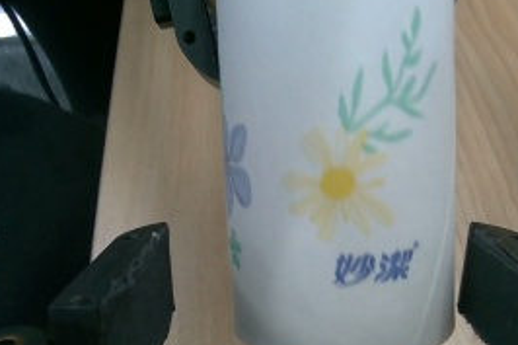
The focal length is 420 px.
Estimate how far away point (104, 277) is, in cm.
7.4
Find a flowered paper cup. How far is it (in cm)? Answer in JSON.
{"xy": [339, 75], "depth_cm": 8.4}
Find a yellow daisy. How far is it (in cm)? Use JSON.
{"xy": [339, 199], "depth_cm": 7.8}
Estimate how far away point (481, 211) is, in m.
0.193
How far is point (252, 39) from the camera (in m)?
0.082
